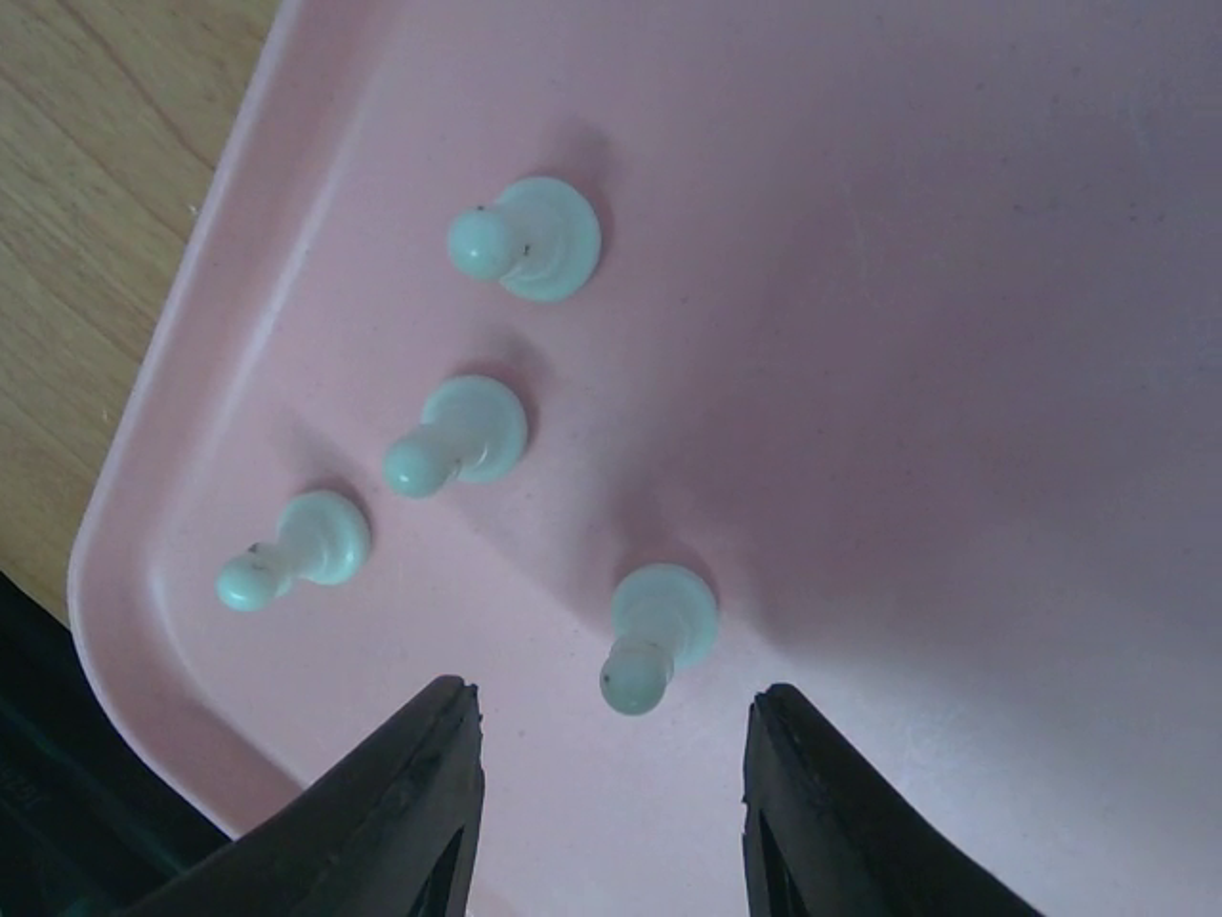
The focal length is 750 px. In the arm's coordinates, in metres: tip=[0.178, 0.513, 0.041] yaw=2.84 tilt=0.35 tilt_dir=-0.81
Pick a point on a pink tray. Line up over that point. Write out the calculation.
Pink tray: at (884, 362)
Going straight down, the gripper lands at: (653, 660)
Offset right in the image ≈ 0.027 m
Offset up in the image ≈ 0.045 m
Image right, in the arm's axes = (cos(yaw), sin(yaw)) = (cos(2.84), sin(2.84)) = (-0.955, 0.297)
Image up, in the arm's axes = (-sin(yaw), cos(yaw)) = (-0.297, -0.955)
Move = offset right × image right + offset up × image up = 0.027 × (-0.955, 0.297) + 0.045 × (-0.297, -0.955) = (-0.039, -0.035) m
Target = tip + move = (0.178, 0.513) + (-0.039, -0.035) = (0.139, 0.478) m
Distance to move = √((-0.039)² + (-0.035)²) = 0.052 m
Already lined up (within 0.02 m)? 0.052 ≥ 0.02, so no
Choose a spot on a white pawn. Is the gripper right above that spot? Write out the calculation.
White pawn: at (537, 243)
Going straight down, the gripper lands at: (653, 660)
Offset right in the image ≈ -0.013 m
Offset up in the image ≈ 0.059 m
Image right, in the arm's axes = (cos(yaw), sin(yaw)) = (cos(2.84), sin(2.84)) = (-0.955, 0.297)
Image up, in the arm's axes = (-sin(yaw), cos(yaw)) = (-0.297, -0.955)
Move = offset right × image right + offset up × image up = -0.013 × (-0.955, 0.297) + 0.059 × (-0.297, -0.955) = (-0.005, -0.060) m
Target = tip + move = (0.178, 0.513) + (-0.005, -0.060) = (0.173, 0.453) m
Distance to move = √((-0.005)² + (-0.060)²) = 0.060 m
Lined up (within 0.02 m)? 0.060 ≥ 0.02, so no
